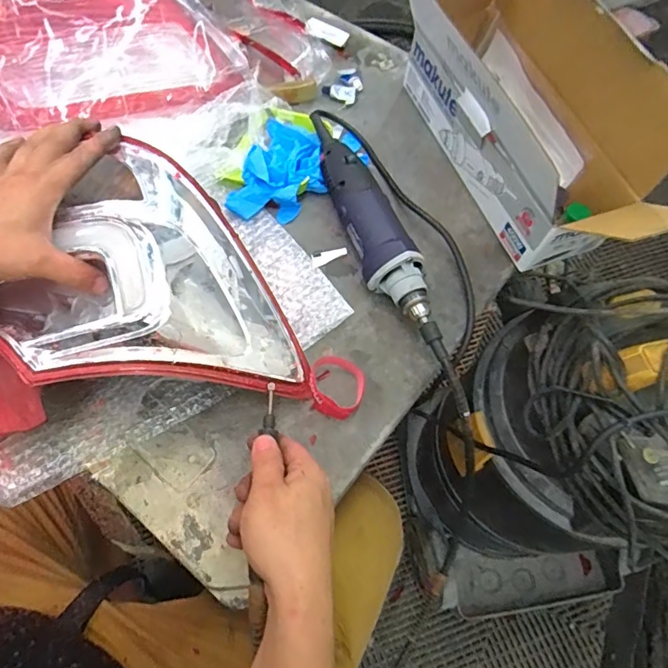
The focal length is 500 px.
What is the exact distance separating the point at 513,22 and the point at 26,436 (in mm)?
695

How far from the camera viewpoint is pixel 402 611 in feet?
3.157

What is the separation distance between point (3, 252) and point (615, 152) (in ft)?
1.886

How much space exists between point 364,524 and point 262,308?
0.274 metres

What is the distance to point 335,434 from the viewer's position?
1.563 feet

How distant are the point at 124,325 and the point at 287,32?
0.583 metres

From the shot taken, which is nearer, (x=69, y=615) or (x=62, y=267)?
(x=62, y=267)

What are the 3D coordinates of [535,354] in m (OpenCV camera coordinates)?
(0.218, 0.023, 0.566)

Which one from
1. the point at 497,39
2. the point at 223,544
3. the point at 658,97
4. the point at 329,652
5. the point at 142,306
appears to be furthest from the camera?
the point at 497,39

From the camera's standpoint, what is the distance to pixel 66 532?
0.582 m

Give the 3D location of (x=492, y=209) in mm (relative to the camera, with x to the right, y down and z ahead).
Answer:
(176, -140, 585)

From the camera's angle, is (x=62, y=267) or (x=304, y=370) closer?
(x=62, y=267)

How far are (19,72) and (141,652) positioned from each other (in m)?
0.642

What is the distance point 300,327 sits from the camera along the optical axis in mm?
511

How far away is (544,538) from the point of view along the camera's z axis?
2.415 feet

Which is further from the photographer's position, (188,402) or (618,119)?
(618,119)

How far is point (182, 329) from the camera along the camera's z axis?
1.273ft

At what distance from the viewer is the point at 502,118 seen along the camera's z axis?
1.631ft

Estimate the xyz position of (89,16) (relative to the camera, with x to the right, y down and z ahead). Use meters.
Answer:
(-0.291, -0.374, 0.571)

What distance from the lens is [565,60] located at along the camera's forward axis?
1.849 ft

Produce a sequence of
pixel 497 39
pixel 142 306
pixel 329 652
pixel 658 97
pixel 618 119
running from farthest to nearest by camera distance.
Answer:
pixel 497 39 → pixel 618 119 → pixel 658 97 → pixel 142 306 → pixel 329 652

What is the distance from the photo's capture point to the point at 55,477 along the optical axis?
0.430 m

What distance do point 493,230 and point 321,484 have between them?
367 millimetres
